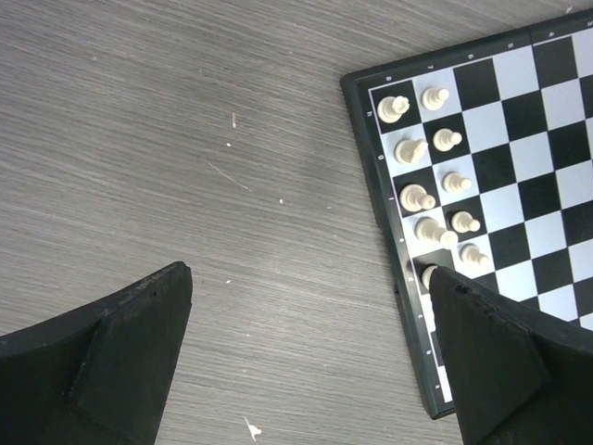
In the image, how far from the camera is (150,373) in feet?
0.372

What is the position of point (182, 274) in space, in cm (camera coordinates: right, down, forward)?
(-3.9, 1.8, 14.2)

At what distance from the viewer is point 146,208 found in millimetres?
294

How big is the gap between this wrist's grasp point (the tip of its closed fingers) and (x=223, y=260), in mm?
166

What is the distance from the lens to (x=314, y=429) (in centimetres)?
33.1

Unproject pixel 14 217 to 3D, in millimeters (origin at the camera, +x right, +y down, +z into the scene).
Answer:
(-197, -4, 288)

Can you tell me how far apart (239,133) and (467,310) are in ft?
0.730

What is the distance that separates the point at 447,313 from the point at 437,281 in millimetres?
13

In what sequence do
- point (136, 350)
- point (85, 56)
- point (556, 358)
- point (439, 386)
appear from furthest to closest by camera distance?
point (439, 386), point (85, 56), point (136, 350), point (556, 358)

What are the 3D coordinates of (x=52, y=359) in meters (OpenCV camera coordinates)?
(-0.043, 0.024, 0.073)

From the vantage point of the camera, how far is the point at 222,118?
289mm

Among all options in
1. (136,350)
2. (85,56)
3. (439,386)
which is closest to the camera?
(136,350)

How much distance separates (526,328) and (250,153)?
24.0 cm

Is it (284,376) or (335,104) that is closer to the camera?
(335,104)

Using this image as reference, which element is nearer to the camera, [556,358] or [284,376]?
[556,358]

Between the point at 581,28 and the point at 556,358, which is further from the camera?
the point at 581,28

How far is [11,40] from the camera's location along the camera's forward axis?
10.69 inches

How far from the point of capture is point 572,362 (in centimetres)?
6.4

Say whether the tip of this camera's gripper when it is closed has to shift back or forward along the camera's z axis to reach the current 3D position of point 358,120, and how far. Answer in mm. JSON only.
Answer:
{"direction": "forward", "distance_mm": 134}

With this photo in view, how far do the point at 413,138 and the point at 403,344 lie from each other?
16.7 cm

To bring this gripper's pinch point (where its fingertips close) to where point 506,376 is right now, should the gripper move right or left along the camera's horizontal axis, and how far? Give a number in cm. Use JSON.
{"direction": "right", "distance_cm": 4.2}

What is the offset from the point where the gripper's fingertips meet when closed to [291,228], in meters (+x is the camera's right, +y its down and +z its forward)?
(-0.008, -0.014, 0.156)

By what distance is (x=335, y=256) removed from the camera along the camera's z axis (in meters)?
0.311

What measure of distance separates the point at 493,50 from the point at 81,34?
287mm

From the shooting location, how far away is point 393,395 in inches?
13.09

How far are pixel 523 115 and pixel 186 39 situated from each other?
250 millimetres

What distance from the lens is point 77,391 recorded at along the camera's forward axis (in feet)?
0.263
